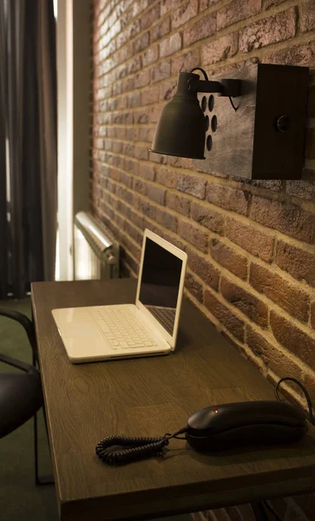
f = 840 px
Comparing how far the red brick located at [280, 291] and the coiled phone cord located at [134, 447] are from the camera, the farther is the red brick.
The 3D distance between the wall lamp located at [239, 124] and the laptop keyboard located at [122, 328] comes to 0.52 metres.
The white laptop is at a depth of 1.90 metres.
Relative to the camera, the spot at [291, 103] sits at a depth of 1.47 metres.
